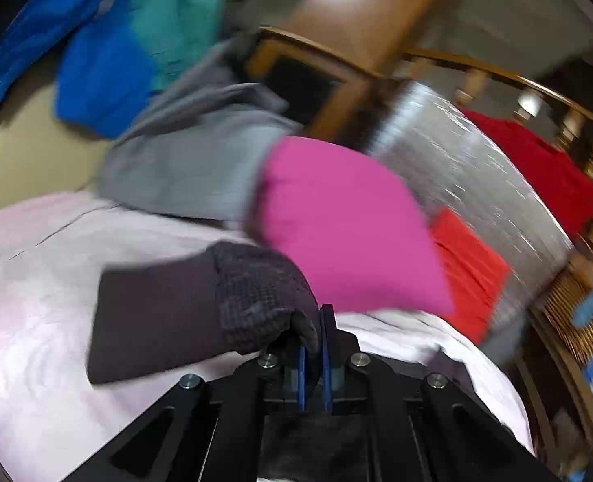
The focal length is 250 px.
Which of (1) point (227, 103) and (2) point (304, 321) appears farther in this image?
(1) point (227, 103)

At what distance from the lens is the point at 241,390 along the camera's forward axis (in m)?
0.06

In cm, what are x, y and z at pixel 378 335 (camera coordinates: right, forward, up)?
(14.4, 40.2, -16.8)

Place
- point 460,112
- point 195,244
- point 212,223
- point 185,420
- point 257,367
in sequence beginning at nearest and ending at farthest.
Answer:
point 185,420, point 257,367, point 195,244, point 212,223, point 460,112

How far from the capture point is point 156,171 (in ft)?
1.08

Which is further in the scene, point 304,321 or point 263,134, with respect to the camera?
point 263,134

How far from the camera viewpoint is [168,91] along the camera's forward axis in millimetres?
329

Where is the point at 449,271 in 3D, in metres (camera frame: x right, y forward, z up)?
(0.509, 0.718, -0.099)

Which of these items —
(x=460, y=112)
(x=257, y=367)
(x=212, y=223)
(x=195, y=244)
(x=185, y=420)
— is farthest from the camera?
(x=460, y=112)

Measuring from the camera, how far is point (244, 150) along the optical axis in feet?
1.34

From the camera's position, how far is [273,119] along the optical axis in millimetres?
489

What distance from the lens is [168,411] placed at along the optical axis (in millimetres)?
51

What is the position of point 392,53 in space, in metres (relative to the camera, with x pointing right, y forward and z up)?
(0.299, 0.593, 0.610)

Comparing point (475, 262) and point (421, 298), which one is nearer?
point (421, 298)

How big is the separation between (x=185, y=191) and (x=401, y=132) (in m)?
0.79

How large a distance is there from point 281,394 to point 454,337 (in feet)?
2.27

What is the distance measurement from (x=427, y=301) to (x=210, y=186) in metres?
0.42

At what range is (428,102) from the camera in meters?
0.72

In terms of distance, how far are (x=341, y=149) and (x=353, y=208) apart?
14.6 centimetres

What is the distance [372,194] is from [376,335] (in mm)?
248

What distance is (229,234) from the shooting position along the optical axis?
1.366 ft

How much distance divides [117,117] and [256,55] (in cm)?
64.9

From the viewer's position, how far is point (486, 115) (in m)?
0.71
